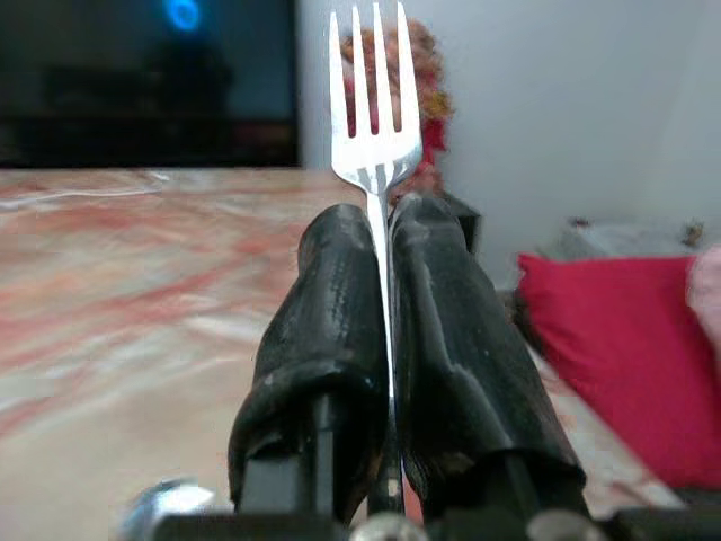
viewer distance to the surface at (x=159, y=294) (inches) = 15.1
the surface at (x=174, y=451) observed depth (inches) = 9.2
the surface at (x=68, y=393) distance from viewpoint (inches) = 10.6
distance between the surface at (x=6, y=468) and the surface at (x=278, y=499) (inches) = 9.1
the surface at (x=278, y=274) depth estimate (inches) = 17.1
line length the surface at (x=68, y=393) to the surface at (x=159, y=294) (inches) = 5.0
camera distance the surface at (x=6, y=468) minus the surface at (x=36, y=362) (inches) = -2.9
